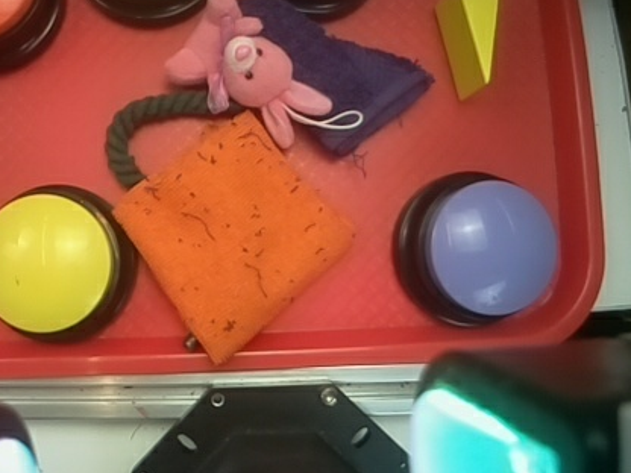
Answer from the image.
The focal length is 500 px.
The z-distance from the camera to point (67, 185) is 0.26 m.
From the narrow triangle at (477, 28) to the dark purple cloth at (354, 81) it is 0.07 m.
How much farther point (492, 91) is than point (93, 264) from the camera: 0.08 m.
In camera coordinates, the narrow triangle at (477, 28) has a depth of 0.29 m.
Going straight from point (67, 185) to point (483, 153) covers 0.24 m.
